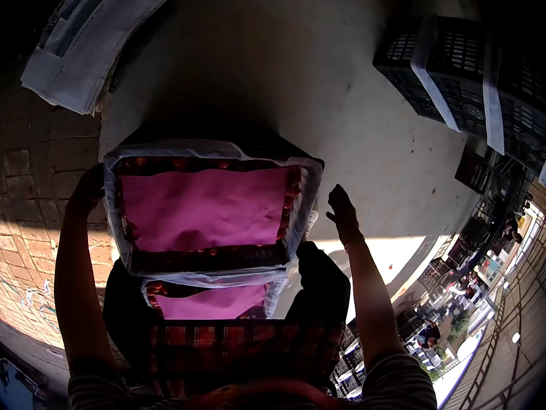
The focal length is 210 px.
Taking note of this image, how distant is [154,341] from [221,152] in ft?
1.420

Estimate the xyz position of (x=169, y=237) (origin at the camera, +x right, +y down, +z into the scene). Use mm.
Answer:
(-260, 81, 477)

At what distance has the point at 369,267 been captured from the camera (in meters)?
0.358

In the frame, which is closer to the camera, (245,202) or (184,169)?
(184,169)

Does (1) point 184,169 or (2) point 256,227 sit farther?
(2) point 256,227

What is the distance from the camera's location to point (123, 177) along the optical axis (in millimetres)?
349

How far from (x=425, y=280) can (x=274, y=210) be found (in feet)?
9.445

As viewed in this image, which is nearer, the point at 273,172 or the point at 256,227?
the point at 273,172

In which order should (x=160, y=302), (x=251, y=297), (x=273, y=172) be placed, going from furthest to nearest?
1. (x=251, y=297)
2. (x=160, y=302)
3. (x=273, y=172)

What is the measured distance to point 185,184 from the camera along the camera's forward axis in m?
0.429

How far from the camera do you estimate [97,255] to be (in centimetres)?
67.1

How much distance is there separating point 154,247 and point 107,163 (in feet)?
0.818

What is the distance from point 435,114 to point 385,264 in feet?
4.076

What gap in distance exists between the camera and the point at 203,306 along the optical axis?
1.977 ft

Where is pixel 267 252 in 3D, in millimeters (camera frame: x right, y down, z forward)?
(-16, 149, 653)

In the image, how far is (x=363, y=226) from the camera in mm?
1179

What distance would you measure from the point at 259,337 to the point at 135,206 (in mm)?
395

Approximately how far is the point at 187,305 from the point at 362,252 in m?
0.541

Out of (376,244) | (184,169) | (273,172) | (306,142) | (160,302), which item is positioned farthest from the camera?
(376,244)

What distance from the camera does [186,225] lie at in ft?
1.599

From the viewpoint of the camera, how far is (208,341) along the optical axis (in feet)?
1.211

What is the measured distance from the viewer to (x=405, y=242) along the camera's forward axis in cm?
150.4

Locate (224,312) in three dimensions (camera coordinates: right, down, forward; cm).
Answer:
(-16.7, 37.0, 64.6)
